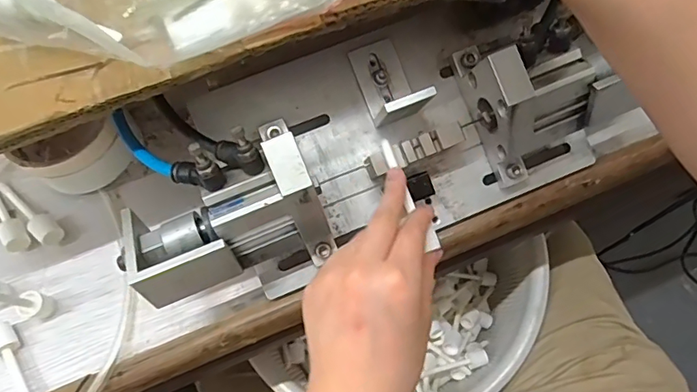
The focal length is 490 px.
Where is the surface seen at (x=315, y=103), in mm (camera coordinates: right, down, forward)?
(-24, -70, 377)

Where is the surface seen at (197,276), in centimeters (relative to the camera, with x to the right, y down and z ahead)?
(-9.6, 5.1, 31.8)

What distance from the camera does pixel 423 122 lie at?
0.382 m

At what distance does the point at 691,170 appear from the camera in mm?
262

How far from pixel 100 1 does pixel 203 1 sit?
0.076 meters

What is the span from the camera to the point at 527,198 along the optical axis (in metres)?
0.393

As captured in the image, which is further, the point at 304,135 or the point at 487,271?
the point at 487,271

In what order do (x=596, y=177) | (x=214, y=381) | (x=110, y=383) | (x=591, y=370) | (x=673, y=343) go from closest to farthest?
1. (x=110, y=383)
2. (x=596, y=177)
3. (x=591, y=370)
4. (x=214, y=381)
5. (x=673, y=343)

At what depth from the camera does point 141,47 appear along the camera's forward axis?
11.17 inches

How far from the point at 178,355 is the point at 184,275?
0.290ft

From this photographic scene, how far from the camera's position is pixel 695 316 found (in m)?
1.030

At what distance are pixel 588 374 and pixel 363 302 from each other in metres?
0.340

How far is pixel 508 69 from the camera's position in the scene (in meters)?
0.317

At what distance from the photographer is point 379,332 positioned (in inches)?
9.75

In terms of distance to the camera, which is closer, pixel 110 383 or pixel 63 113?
pixel 63 113

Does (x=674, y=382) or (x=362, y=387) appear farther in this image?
(x=674, y=382)

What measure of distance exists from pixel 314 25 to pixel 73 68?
14.1cm

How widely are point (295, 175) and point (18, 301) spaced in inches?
9.32

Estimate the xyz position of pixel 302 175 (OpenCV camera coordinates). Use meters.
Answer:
(-0.028, -0.013, 0.306)

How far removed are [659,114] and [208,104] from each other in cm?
29.6

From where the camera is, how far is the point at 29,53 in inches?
11.65

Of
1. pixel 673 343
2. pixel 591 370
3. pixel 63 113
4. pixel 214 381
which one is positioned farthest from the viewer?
pixel 673 343

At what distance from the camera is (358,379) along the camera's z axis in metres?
0.250
